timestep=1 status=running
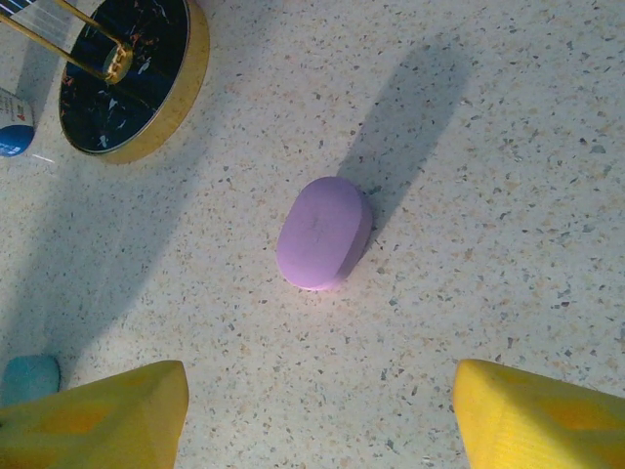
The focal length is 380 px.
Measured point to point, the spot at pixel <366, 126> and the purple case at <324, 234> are 2.9 in apart.
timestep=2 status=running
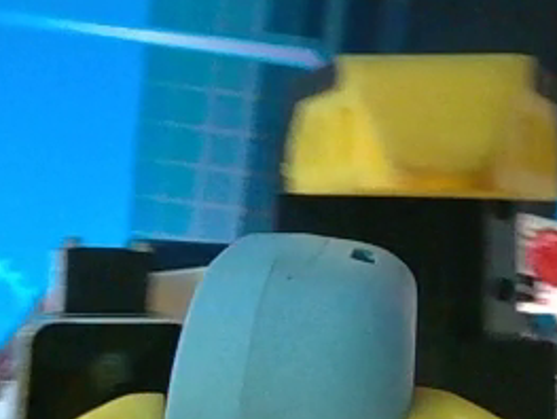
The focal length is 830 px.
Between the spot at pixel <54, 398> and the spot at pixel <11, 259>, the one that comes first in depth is the spot at pixel <54, 398>.
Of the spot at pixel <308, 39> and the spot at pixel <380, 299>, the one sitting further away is the spot at pixel <308, 39>.
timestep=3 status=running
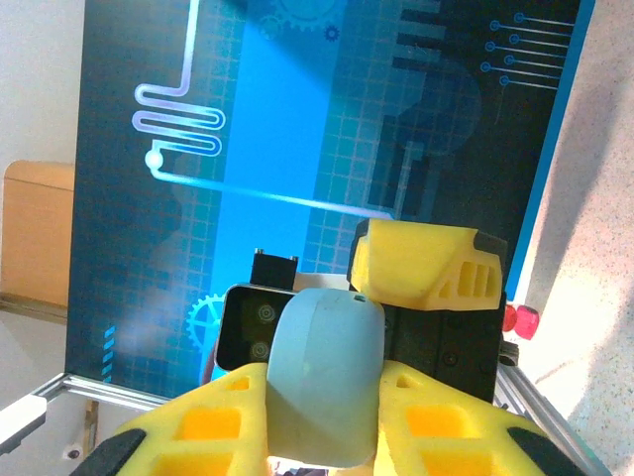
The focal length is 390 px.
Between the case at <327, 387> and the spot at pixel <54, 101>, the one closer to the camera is the case at <327, 387>.
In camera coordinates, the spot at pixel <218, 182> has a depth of 32.1 in.
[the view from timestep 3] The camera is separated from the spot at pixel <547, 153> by 27.5 in.
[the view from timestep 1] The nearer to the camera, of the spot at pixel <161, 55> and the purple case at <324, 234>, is the purple case at <324, 234>.
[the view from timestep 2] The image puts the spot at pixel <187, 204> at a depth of 31.9 in.
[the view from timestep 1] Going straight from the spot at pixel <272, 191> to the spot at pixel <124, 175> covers 5.8 in.
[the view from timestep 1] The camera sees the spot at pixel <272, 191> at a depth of 9.5 in.
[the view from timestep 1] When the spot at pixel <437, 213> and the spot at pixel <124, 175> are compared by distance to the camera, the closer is the spot at pixel <437, 213>.
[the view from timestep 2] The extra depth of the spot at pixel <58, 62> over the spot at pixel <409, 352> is 27.0 in.
